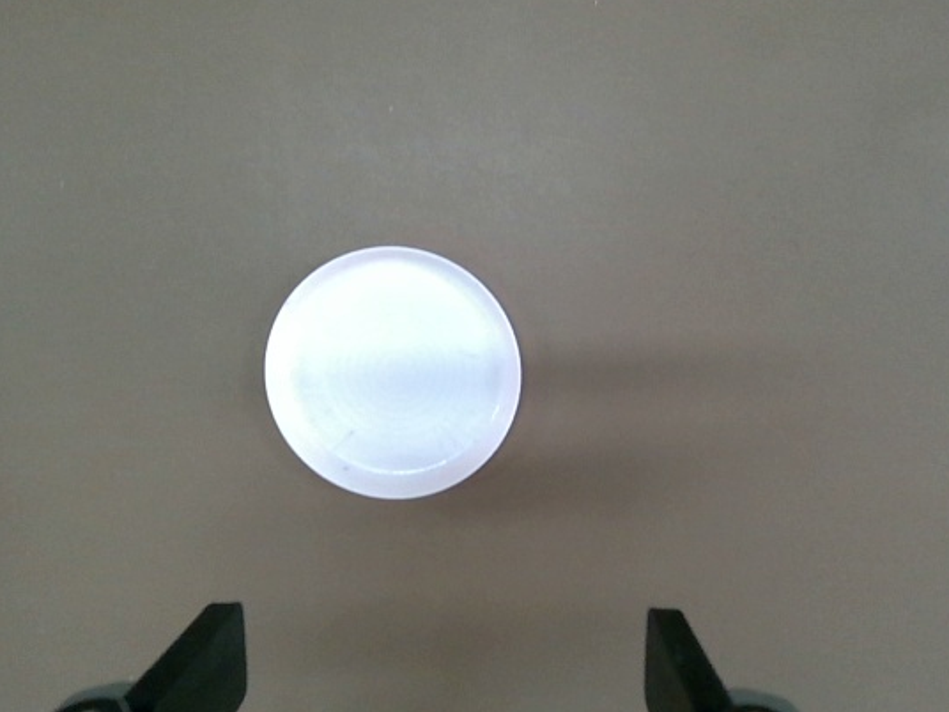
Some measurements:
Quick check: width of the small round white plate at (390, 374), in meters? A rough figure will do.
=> 0.19 m
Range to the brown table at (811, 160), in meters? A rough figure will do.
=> 0.50 m
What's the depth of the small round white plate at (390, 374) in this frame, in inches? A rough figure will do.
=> 20 in
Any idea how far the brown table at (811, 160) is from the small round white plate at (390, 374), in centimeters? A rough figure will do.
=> 35 cm
